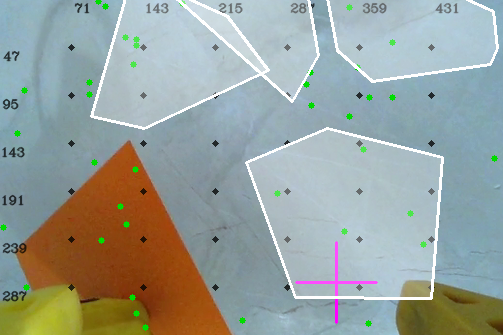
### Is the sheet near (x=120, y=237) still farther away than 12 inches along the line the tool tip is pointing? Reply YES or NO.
NO

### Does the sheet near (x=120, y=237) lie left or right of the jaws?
left

